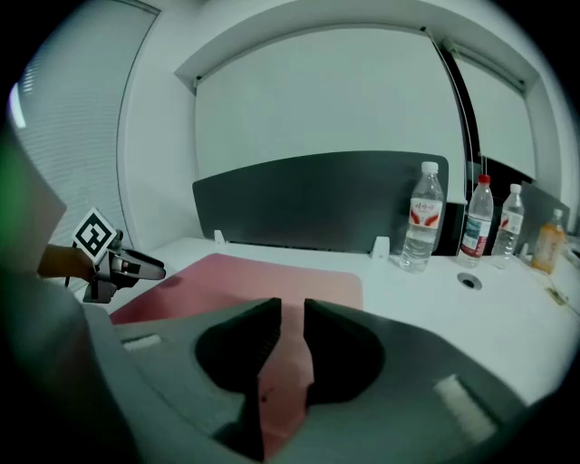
(1) Of the two, pixel (182, 141) and pixel (279, 209), which one is farther back?
A) pixel (182, 141)
B) pixel (279, 209)
Solution: A)
(2) What's the distance to pixel (399, 233) from the camera position?
A) 130 mm
B) 277 mm
Solution: B)
(3) How far is pixel (366, 296) from where the picture was taken?
A) 99 mm
B) 206 mm
Solution: B)
